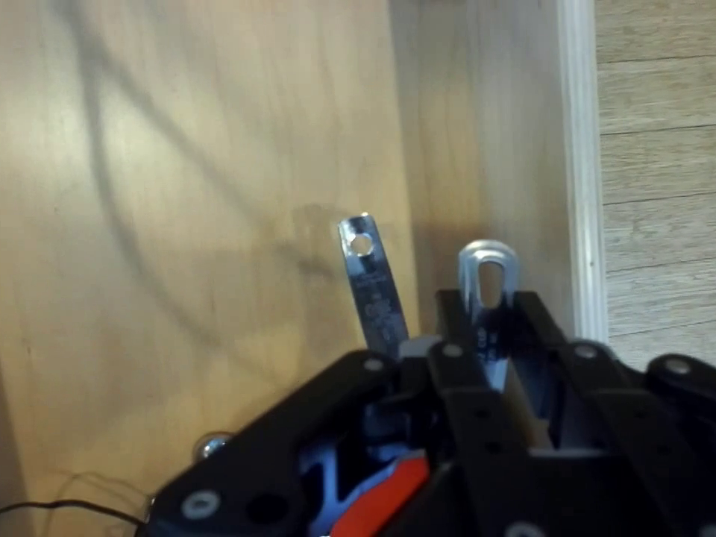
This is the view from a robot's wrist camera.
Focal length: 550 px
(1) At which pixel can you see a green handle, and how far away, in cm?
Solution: I can't tell, because I don't see any green handle.
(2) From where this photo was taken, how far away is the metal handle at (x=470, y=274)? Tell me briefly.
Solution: Somewhere near 16.7 centimeters.
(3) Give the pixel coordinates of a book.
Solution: This image doesn't seem to have a book in it.
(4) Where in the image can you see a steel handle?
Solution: (x=376, y=298)
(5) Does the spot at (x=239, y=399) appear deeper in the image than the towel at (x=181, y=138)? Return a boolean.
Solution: I can't find the towel in this picture.
